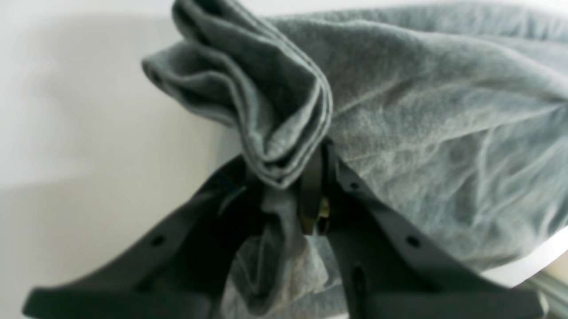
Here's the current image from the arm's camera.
Query: Estimate the distance between the camera and point (269, 15). Answer in centimetres. Round it.
Result: 11 centimeters
